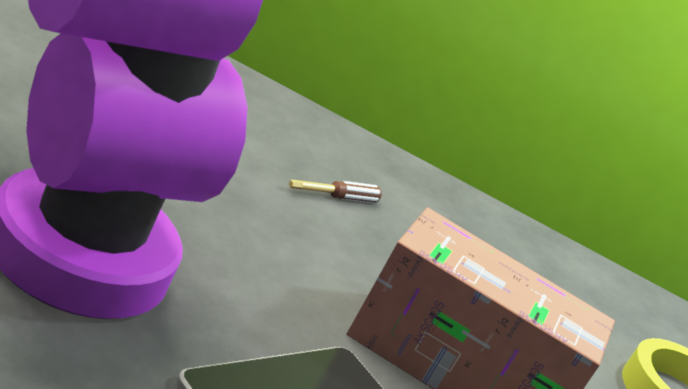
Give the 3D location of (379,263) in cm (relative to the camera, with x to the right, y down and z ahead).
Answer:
(2.8, 5.5, 100.0)

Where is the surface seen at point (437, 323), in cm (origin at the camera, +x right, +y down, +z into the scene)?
(6.4, 8.9, 86.5)

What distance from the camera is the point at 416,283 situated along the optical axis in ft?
2.824

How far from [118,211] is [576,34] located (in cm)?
71.9

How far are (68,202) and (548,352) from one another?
1.082 ft

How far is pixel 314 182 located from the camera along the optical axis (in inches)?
41.07

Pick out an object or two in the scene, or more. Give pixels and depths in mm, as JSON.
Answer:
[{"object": "screwdriver", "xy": [342, 190], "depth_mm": 1054}]

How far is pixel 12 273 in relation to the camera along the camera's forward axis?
0.771m

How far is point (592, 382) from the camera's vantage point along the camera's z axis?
3.248 feet

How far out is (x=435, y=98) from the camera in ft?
4.632

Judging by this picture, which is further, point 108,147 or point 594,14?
point 594,14

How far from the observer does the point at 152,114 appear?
0.733 meters

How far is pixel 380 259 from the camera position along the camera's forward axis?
100.6 cm

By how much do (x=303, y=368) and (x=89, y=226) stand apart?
6.57 inches

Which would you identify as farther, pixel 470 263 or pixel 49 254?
pixel 470 263

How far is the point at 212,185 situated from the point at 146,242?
0.068 metres

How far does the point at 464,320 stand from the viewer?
85.8 cm
